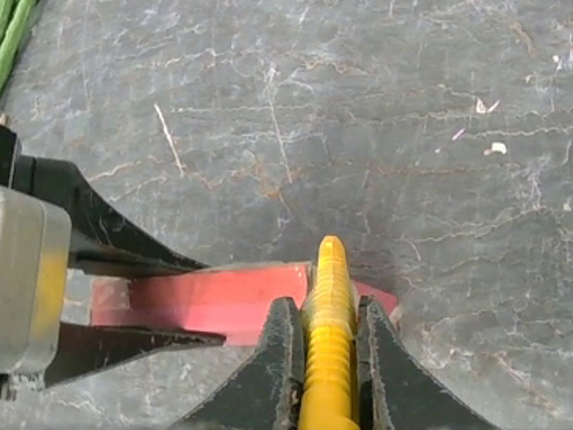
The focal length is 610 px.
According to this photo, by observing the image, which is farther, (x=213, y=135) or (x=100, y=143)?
(x=100, y=143)

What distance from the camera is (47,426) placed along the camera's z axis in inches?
16.57

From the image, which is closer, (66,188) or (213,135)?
(66,188)

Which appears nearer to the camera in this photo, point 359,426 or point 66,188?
point 359,426

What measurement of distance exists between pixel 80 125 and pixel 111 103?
0.04 m

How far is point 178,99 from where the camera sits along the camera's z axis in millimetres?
437

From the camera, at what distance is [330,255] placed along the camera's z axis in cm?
16.9

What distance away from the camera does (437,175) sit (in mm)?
309

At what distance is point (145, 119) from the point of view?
1.479 feet

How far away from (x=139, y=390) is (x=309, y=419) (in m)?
0.32

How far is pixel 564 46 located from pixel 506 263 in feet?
0.36

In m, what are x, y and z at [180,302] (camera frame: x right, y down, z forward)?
(-0.046, 0.038, 0.270)

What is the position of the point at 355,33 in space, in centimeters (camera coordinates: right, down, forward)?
(4.1, -10.7, 36.4)

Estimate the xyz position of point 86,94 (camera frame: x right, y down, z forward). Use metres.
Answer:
(-0.156, -0.094, 0.500)

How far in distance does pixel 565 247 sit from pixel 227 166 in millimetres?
213

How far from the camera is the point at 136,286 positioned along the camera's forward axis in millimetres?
283

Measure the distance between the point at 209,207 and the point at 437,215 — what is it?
6.01 inches

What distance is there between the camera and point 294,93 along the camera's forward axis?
0.38 metres

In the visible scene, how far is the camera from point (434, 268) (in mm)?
296

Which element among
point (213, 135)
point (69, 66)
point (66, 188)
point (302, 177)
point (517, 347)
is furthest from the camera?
point (69, 66)

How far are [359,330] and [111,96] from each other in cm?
39.7

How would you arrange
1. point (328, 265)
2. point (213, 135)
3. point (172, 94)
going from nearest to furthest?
point (328, 265) → point (213, 135) → point (172, 94)

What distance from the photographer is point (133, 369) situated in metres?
0.39
